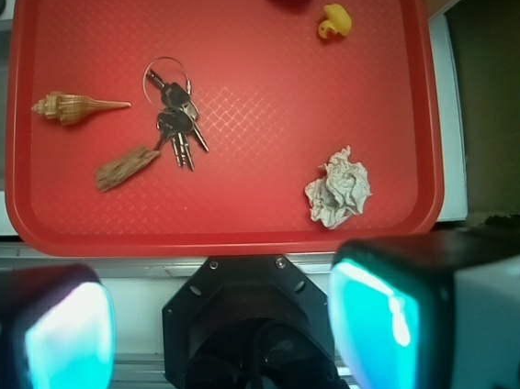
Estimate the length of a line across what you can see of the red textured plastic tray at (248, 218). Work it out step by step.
Actual span ≈ 41.4 cm
Edge pixels: (8, 105), (436, 105)
Apparent span = 436 − 8 = 428 px
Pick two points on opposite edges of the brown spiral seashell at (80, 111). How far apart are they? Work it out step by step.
Actual span ≈ 2.4 cm
Edge pixels: (79, 121), (82, 95)
Apparent span = √((82 − 79)² + (121 − 95)²) = 26 px
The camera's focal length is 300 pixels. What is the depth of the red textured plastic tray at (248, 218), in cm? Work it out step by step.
Depth = focal length × actual span ÷ apparent span = 300 × 41.4 ÷ 428 = 29.0 cm
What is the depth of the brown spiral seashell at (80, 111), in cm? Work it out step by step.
Depth = focal length × actual span ÷ apparent span = 300 × 2.4 ÷ 26 = 27.7 cm
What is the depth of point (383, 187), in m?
0.291
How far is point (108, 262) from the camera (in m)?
0.280
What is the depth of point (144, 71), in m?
0.290
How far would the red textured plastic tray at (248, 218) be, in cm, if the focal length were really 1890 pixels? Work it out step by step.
Depth = focal length × actual span ÷ apparent span = 1890 × 41.4 ÷ 428 = 182.8 cm
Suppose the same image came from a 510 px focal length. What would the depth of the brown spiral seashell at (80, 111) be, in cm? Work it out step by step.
Depth = focal length × actual span ÷ apparent span = 510 × 2.4 ÷ 26 = 47.1 cm
